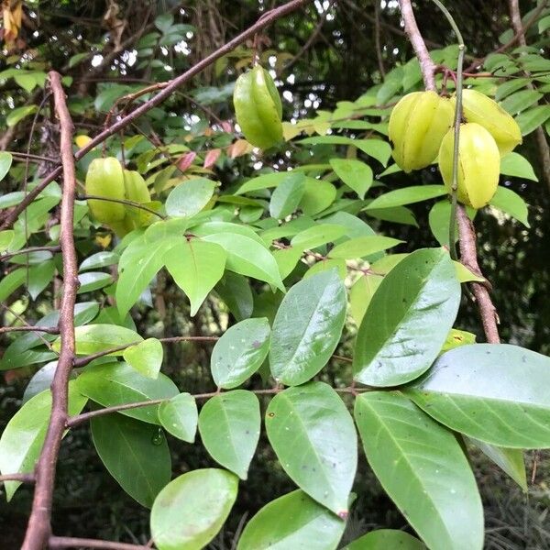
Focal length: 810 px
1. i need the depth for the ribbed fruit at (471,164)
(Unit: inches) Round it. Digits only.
28
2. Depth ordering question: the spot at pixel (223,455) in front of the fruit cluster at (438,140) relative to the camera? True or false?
true
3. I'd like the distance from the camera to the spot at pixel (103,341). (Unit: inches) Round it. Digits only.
27
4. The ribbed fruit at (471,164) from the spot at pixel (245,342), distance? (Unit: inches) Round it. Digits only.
10
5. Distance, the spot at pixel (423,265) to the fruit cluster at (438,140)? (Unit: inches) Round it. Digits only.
8
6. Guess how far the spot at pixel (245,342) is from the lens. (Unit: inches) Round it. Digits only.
24
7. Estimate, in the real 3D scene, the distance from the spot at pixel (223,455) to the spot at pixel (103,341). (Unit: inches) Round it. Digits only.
8
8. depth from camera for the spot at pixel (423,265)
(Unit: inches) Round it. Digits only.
24
